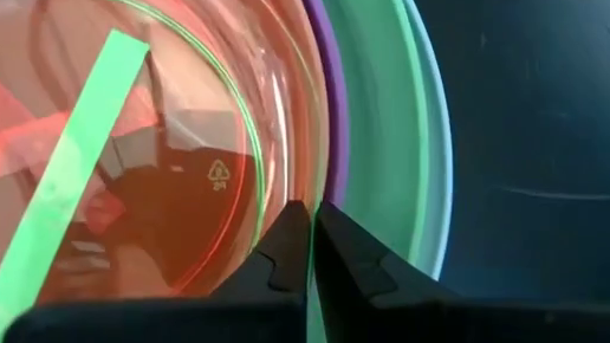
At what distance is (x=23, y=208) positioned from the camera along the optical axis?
0.367ft

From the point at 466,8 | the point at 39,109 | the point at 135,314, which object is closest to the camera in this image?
the point at 135,314

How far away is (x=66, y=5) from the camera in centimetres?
11.4

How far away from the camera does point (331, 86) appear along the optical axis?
0.12 meters

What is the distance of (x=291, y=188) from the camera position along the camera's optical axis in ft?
0.41

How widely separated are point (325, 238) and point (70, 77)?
0.10m

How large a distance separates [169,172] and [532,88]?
15.8 centimetres

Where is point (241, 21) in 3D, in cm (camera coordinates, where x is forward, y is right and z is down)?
(12.1, -2.1, -4.8)

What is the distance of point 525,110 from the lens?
0.17m

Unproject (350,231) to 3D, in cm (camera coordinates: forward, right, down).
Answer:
(8.5, 1.0, 1.3)

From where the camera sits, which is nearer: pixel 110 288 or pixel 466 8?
pixel 110 288

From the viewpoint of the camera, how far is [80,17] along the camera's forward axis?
0.12 metres

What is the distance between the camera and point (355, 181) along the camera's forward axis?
0.425ft

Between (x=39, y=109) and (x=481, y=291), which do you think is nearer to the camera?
(x=39, y=109)

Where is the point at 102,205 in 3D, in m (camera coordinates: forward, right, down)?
(0.116, -0.064, 0.011)

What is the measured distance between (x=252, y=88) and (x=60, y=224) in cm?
7.4

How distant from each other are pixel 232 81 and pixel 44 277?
85mm

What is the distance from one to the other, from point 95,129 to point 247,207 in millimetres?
54

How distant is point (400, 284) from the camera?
64mm

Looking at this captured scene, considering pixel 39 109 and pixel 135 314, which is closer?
pixel 135 314

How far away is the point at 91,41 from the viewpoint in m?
0.12

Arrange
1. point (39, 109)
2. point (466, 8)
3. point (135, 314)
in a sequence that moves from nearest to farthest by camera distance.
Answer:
point (135, 314)
point (39, 109)
point (466, 8)

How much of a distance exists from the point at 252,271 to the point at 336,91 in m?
0.07
